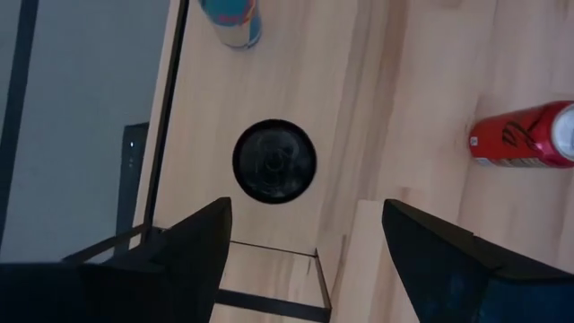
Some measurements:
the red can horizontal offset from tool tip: 223 mm right.
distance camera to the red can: 287 mm.
